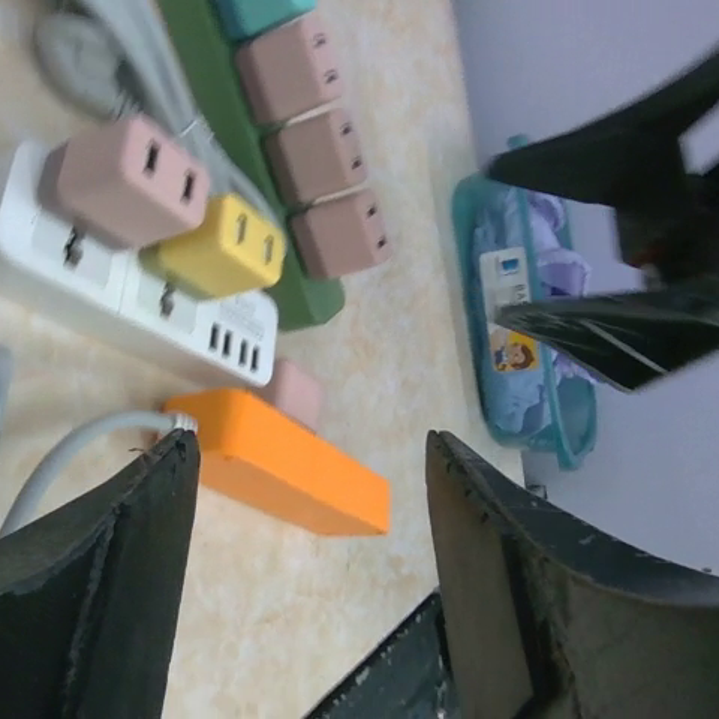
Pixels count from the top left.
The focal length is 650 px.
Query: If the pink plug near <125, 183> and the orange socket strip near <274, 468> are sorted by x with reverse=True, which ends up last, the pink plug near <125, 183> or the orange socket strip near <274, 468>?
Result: The pink plug
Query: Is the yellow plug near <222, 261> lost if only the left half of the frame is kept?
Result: No
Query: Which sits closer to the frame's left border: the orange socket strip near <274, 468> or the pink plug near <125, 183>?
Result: The pink plug
